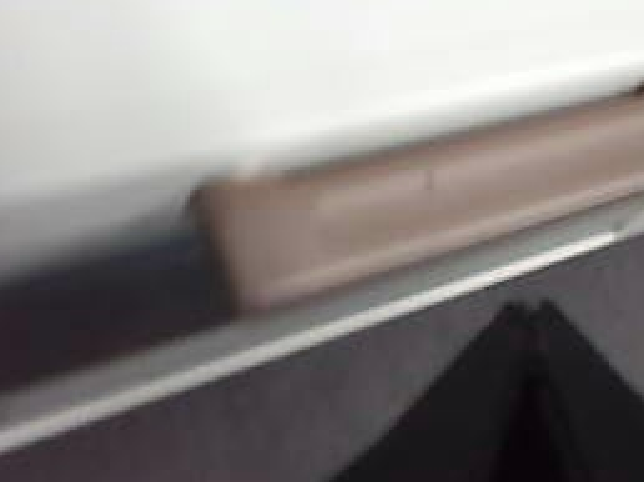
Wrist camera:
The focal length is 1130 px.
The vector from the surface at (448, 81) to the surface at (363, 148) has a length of 23 millimetres.
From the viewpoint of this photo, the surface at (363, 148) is 238 millimetres away.
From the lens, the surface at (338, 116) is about 229 millimetres away.
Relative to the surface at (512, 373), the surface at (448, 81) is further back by 131 millimetres.
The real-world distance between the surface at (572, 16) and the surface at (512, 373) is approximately 167 millimetres.
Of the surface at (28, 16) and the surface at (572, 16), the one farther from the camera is the surface at (572, 16).
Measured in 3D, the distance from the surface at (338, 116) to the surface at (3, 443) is 177 millimetres.
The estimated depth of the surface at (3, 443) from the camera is 356 millimetres.
